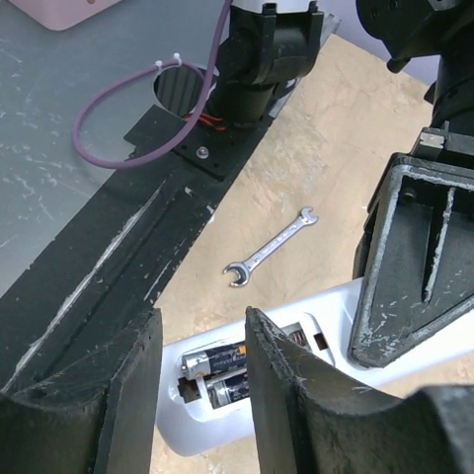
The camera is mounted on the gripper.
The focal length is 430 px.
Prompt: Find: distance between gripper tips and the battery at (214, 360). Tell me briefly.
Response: 30 mm.

